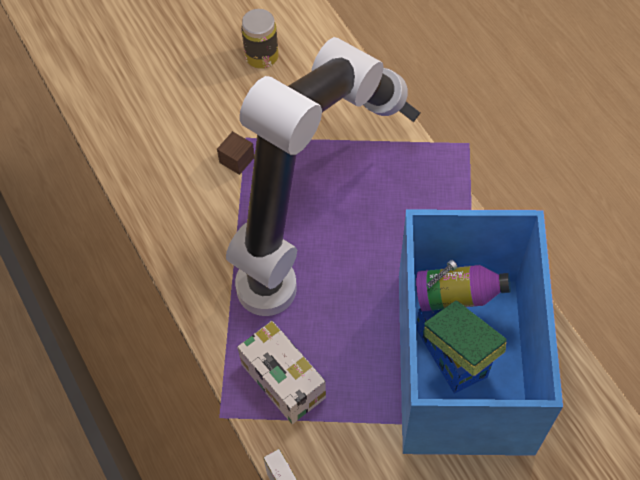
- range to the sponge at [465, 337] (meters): 1.47
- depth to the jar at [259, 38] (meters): 1.83
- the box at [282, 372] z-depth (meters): 1.54
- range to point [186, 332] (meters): 1.65
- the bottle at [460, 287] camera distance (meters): 1.52
